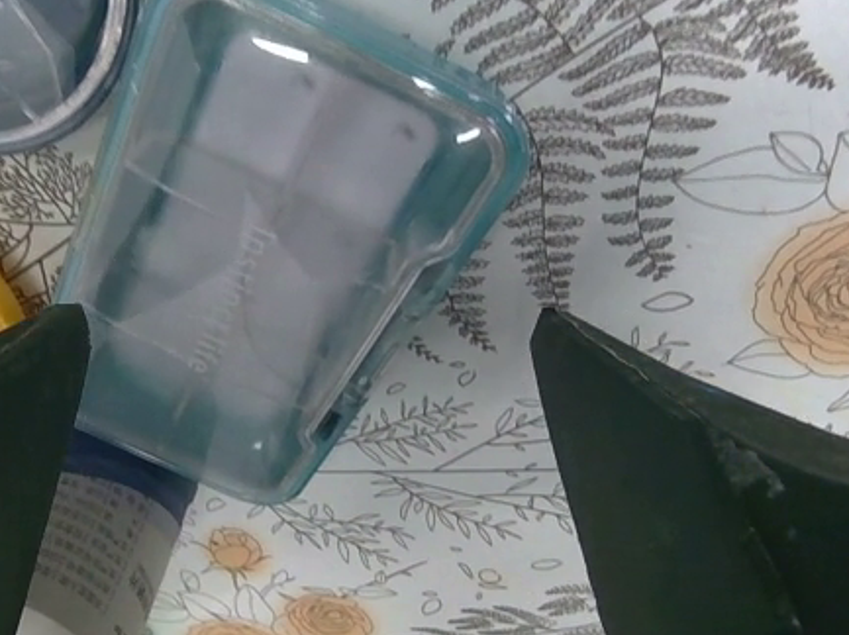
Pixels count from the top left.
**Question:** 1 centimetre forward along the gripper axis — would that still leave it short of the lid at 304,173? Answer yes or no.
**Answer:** Yes.

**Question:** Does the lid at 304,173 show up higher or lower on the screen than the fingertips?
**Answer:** Higher.

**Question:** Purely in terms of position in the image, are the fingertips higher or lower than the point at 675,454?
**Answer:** Higher.

